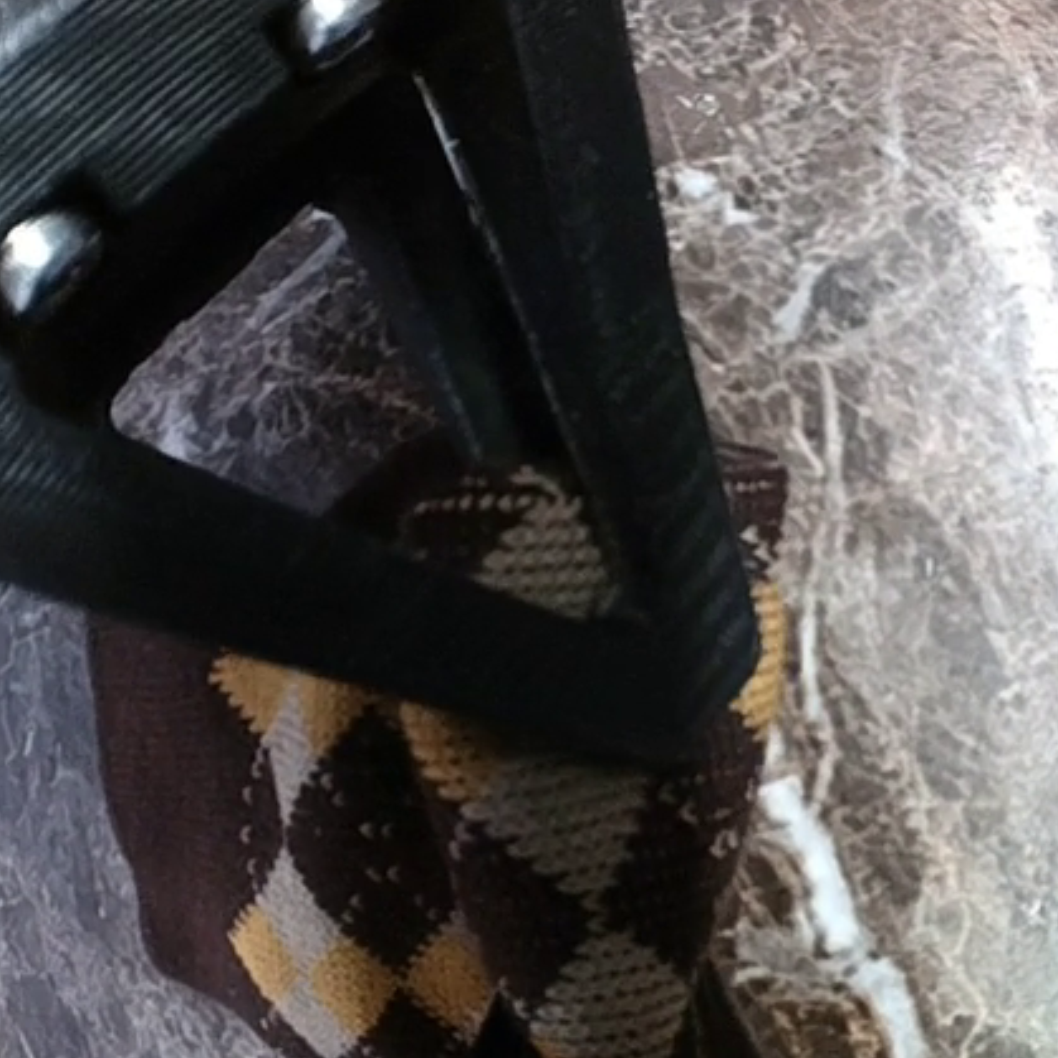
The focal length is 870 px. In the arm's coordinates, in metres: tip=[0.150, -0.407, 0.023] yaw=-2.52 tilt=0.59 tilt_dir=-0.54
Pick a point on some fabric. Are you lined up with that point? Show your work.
Fabric: pixel (372, 877)
Spot straight below the gripper: (614, 978)
Offset right in the picture ≈ -0.028 m
Offset up in the picture ≈ 0.012 m
Picture right, in the arm's axes = (cos(yaw), sin(yaw)) = (cos(-2.52), sin(-2.52)) = (-0.813, -0.582)
Picture up, in the arm's axes = (-sin(yaw), cos(yaw)) = (0.582, -0.813)
Move = offset right × picture right + offset up × picture up = -0.028 × (-0.813, -0.582) + 0.012 × (0.582, -0.813) = (0.030, 0.007) m
Goal = tip + move = (0.150, -0.407) + (0.030, 0.007) = (0.180, -0.400) m
Length of the move = √(0.030² + 0.007²) = 0.031 m
Lined up (within 0.02 m)? 0.031 ≥ 0.02, so no
